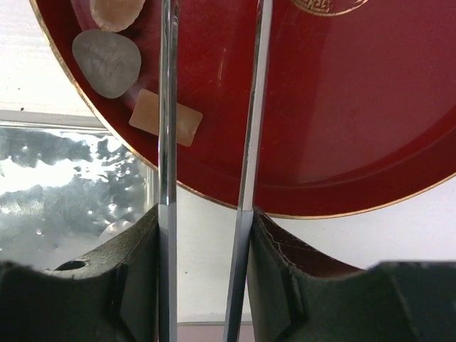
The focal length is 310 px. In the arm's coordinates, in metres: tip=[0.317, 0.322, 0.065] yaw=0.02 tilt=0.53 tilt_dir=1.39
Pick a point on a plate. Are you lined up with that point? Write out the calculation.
Plate: pixel (371, 107)
Spot straight below the gripper: (199, 179)
Error right in the image ~ 0.111 m
Error up in the image ~ 0.038 m
Image right, in the arm's axes = (cos(yaw), sin(yaw)) = (cos(0.02), sin(0.02)) = (1.000, 0.020)
Image up, in the arm's axes = (-sin(yaw), cos(yaw)) = (-0.020, 1.000)
Move = error right * image right + error up * image up = 0.111 * (1.000, 0.020) + 0.038 * (-0.020, 1.000) = (0.110, 0.040) m
Target = tip + move = (0.317, 0.322) + (0.110, 0.040) = (0.427, 0.362) m
Distance to move = sqrt(0.110**2 + 0.040**2) = 0.117 m
Lined up (within 0.02 m)? 0.117 >= 0.02, so no
